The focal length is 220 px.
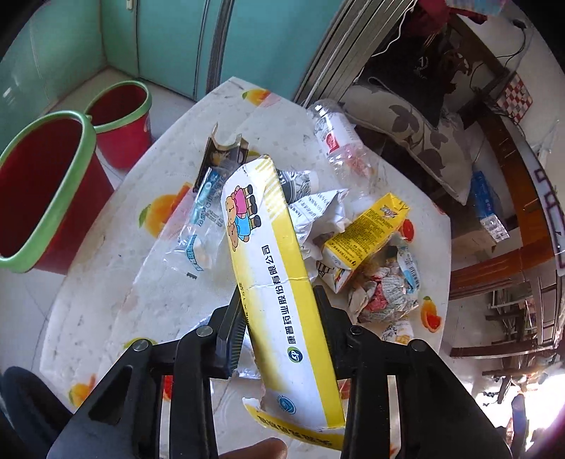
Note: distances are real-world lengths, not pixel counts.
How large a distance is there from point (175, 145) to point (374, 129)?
53.1 centimetres

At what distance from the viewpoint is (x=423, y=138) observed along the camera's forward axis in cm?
47.8

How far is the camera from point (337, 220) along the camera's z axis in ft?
0.632

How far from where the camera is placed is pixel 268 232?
94 mm

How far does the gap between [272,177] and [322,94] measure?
1.216ft

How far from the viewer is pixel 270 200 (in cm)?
9.7

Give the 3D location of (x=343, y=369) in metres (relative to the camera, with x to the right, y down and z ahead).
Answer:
(0.024, 0.050, 0.065)

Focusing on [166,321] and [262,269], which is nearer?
[262,269]

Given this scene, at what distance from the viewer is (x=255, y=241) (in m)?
0.097

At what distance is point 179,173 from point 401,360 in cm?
25.6

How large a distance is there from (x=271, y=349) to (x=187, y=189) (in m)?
0.197

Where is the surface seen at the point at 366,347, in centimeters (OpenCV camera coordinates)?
(3.2, 4.2, 6.6)

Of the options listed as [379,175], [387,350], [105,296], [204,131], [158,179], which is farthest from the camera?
[379,175]

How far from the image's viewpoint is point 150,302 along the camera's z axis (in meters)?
0.174

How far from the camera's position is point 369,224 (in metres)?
0.219

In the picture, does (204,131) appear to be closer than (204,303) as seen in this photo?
No

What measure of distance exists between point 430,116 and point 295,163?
0.551 m

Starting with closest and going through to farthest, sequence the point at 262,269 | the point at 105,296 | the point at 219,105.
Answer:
the point at 262,269 → the point at 105,296 → the point at 219,105

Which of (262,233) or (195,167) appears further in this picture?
(195,167)

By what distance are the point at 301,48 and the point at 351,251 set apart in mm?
605

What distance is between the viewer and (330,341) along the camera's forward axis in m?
0.076

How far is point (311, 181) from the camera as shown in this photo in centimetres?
22.0

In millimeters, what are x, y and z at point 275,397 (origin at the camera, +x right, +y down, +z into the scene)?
(-1, 72, 75)
